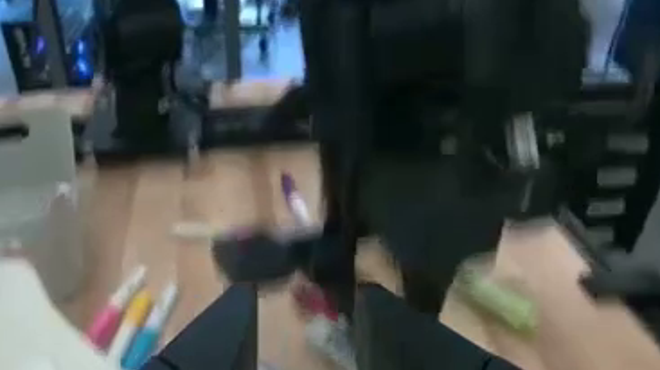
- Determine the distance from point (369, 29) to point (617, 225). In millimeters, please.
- Approximately 638 millimeters
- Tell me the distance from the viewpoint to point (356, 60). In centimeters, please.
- Approximately 21.9 centimeters
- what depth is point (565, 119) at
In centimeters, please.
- Approximately 66.8 centimeters
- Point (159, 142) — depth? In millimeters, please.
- Approximately 597 millimeters
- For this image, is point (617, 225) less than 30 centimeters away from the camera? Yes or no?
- No
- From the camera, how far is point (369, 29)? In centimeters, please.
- Approximately 21.3 centimeters
